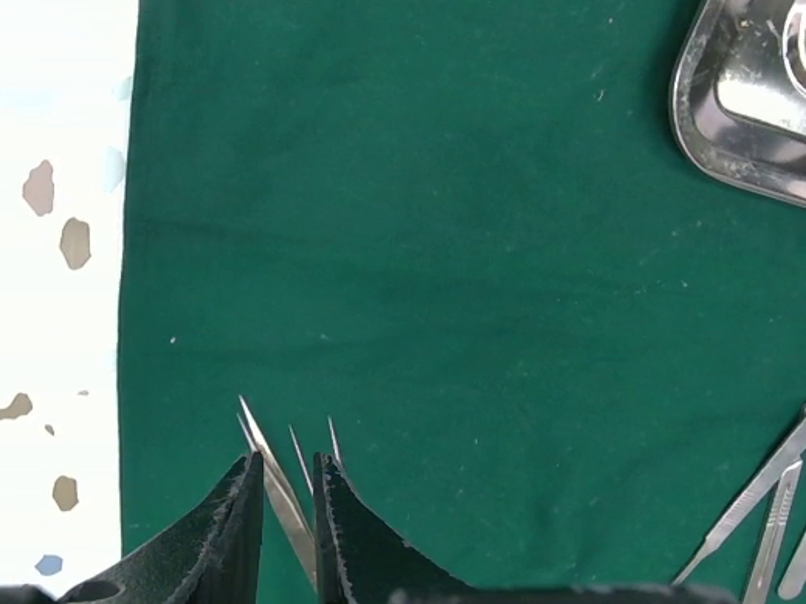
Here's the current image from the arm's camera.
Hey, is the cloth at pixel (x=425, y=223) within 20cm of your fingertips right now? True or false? true
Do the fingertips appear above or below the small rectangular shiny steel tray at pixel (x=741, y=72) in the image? below
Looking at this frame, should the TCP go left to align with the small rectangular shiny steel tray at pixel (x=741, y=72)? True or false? false
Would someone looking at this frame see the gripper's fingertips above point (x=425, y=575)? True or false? true
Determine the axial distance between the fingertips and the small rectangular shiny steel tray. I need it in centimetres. 13.1cm
